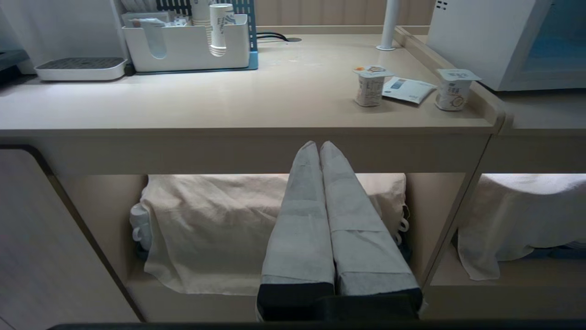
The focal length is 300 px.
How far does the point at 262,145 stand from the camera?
1.697ft

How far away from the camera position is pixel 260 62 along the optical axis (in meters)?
0.783

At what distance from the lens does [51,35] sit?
699 mm

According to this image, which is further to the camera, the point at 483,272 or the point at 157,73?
the point at 483,272

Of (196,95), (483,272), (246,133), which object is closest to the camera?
(246,133)

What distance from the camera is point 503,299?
84.0cm

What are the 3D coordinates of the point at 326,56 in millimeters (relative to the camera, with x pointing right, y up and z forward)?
(92, 313, 824)

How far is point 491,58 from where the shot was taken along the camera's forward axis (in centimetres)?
58.7

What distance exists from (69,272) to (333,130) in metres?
0.733

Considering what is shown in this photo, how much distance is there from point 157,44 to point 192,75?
0.102m

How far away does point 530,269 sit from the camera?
833 mm

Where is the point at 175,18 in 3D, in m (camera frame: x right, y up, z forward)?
(-0.276, 0.354, 0.697)

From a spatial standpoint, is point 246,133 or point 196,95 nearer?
point 246,133

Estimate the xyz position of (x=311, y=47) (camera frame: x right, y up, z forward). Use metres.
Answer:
(0.058, 0.370, 0.904)

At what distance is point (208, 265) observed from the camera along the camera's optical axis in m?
0.831

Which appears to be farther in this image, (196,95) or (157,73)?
(157,73)

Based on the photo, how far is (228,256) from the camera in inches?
32.55

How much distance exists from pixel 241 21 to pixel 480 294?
3.201 ft

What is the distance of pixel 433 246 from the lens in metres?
0.714

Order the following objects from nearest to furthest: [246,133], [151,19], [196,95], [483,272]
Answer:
1. [246,133]
2. [196,95]
3. [151,19]
4. [483,272]

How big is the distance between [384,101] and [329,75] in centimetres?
17.5

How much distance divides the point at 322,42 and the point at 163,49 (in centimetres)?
48.3

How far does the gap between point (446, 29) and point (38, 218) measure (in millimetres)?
1017
